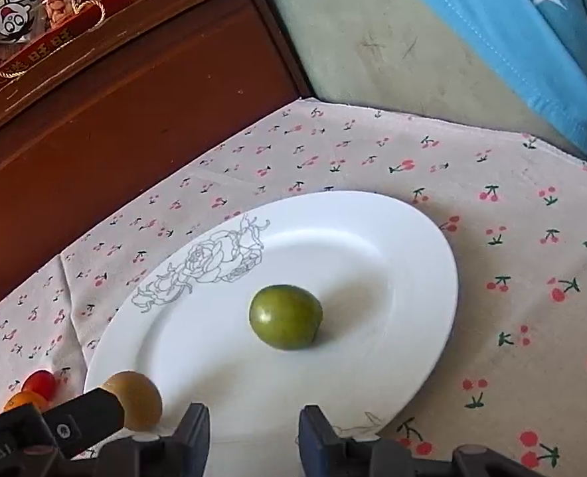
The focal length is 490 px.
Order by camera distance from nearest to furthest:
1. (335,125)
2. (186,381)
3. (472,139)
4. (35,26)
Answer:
(186,381) → (472,139) → (335,125) → (35,26)

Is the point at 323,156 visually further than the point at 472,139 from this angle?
Yes

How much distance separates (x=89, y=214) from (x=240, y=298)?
265 millimetres

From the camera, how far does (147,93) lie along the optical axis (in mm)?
448

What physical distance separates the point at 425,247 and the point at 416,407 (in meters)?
0.082

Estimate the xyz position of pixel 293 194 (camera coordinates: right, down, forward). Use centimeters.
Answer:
(0.0, -3.1, 34.7)

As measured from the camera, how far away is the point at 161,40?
0.433m

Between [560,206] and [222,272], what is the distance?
199mm

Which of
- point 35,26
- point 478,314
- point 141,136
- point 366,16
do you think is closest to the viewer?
point 478,314

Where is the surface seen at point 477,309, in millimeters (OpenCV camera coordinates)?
(80, 29, 203)

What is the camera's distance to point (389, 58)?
1.164ft

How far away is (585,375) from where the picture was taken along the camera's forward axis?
15.6 centimetres

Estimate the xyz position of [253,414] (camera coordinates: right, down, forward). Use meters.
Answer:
(-0.016, 0.075, 0.202)

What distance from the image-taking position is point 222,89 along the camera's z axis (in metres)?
0.478

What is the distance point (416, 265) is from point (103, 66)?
0.348m

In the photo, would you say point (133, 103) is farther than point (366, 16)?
Yes

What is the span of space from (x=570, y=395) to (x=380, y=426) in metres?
0.072

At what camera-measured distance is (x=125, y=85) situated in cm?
43.6

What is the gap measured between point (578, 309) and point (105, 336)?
0.252 m

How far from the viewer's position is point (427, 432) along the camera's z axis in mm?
167

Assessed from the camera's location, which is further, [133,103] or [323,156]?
[133,103]

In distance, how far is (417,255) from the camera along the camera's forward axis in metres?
0.230

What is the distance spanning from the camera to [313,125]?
435mm
